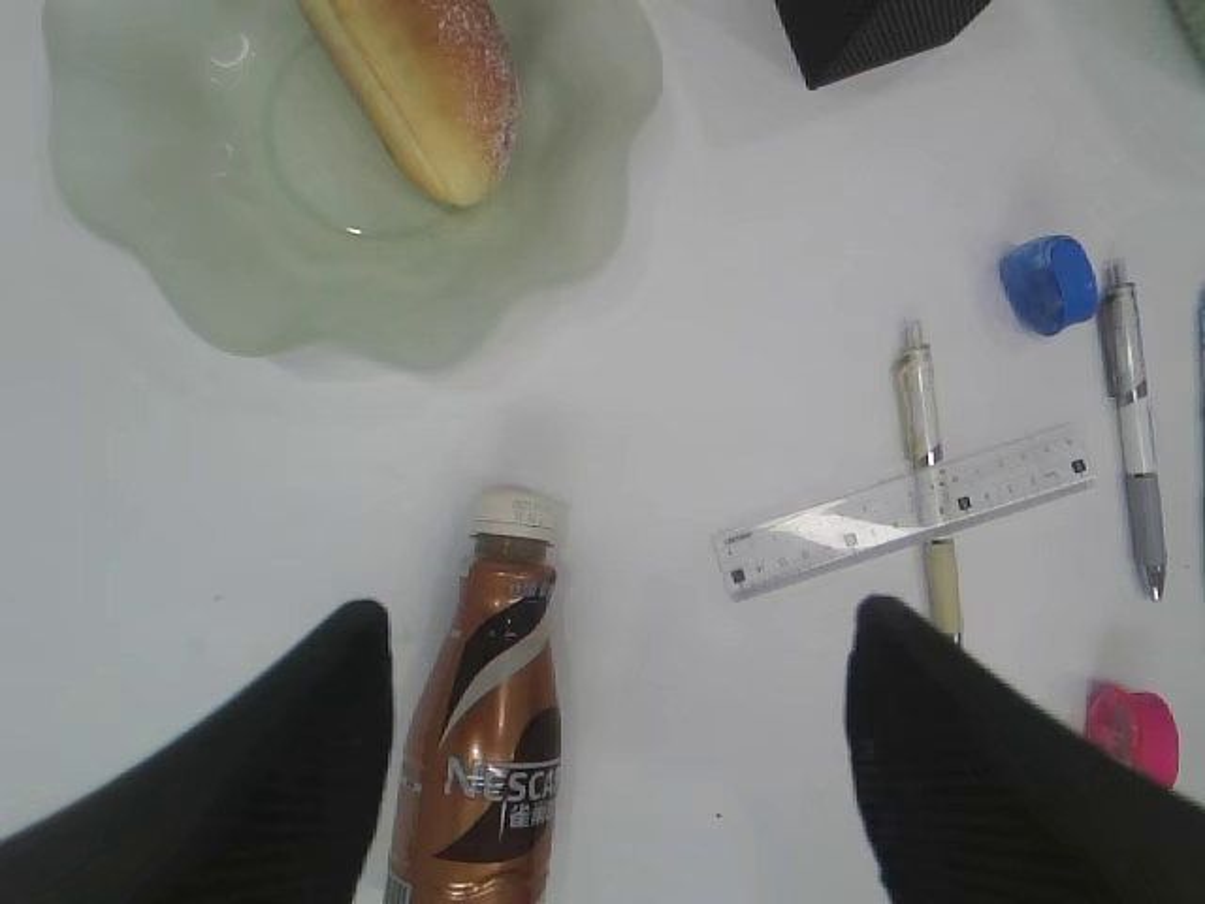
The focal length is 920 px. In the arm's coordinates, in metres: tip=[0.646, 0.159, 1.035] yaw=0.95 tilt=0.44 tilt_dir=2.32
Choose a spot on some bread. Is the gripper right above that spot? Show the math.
Bread: at (424, 64)
Going straight down, the gripper lands at: (554, 543)
Error right in the picture ≈ -0.050 m
Error up in the picture ≈ 0.173 m
Picture right, in the arm's axes = (cos(yaw), sin(yaw)) = (cos(0.95), sin(0.95)) = (0.582, 0.813)
Picture up, in the arm's axes = (-sin(yaw), cos(yaw)) = (-0.813, 0.582)
Move = error right * picture right + error up * picture up = -0.050 * (0.582, 0.813) + 0.173 * (-0.813, 0.582) = (-0.170, 0.060) m
Goal = tip + move = (0.646, 0.159) + (-0.170, 0.060) = (0.476, 0.219) m
Distance to move = sqrt((-0.170)^2 + 0.060^2) = 0.180 m
Lined up (within 0.02 m)? 0.180 >= 0.02, so no
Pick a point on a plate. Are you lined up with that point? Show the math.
Plate: at (215, 149)
Going straight down, the gripper lands at: (554, 543)
Error right in the picture ≈ -0.137 m
Error up in the picture ≈ 0.155 m
Picture right, in the arm's axes = (cos(yaw), sin(yaw)) = (cos(0.95), sin(0.95)) = (0.582, 0.813)
Picture up, in the arm's axes = (-sin(yaw), cos(yaw)) = (-0.813, 0.582)
Move = error right * picture right + error up * picture up = -0.137 * (0.582, 0.813) + 0.155 * (-0.813, 0.582) = (-0.206, -0.021) m
Goal = tip + move = (0.646, 0.159) + (-0.206, -0.021) = (0.440, 0.138) m
Distance to move = sqrt((-0.206)^2 + (-0.021)^2) = 0.207 m
Lined up (within 0.02 m)? 0.207 >= 0.02, so no
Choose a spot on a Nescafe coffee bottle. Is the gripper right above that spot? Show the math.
Nescafe coffee bottle: at (482, 744)
Going straight down, the gripper lands at: (554, 543)
Error right in the picture ≈ -0.026 m
Error up in the picture ≈ -0.067 m
Picture right, in the arm's axes = (cos(yaw), sin(yaw)) = (cos(0.95), sin(0.95)) = (0.582, 0.813)
Picture up, in the arm's axes = (-sin(yaw), cos(yaw)) = (-0.813, 0.582)
Move = error right * picture right + error up * picture up = -0.026 * (0.582, 0.813) + (-0.067) * (-0.813, 0.582) = (0.039, -0.060) m
Goal = tip + move = (0.646, 0.159) + (0.039, -0.060) = (0.685, 0.099) m
Distance to move = sqrt(0.039^2 + (-0.060)^2) = 0.072 m
Lined up (within 0.02 m)? 0.072 >= 0.02, so no
